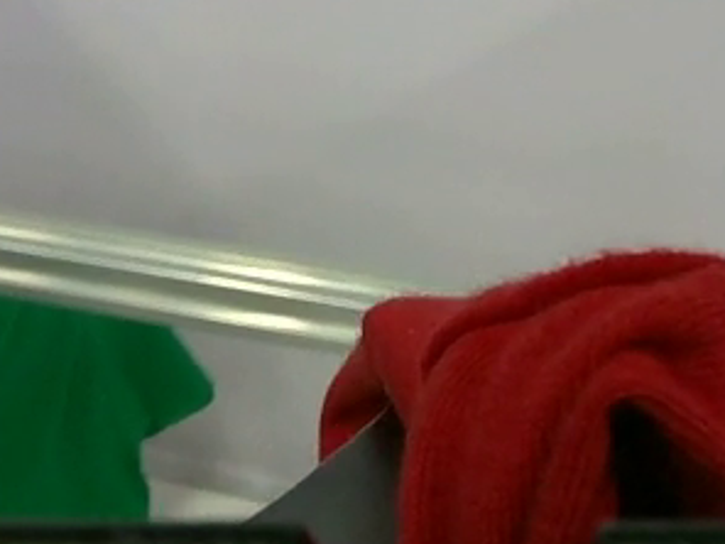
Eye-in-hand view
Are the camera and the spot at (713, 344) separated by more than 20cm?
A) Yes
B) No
B) No
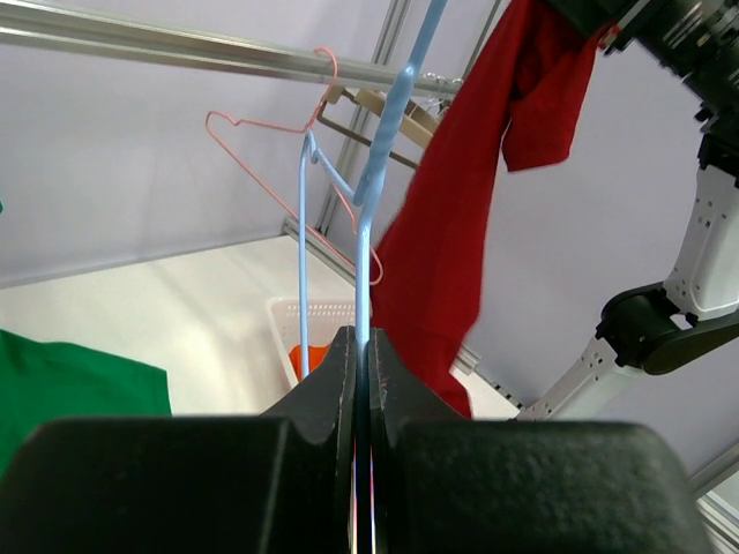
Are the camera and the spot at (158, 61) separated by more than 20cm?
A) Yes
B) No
A) Yes
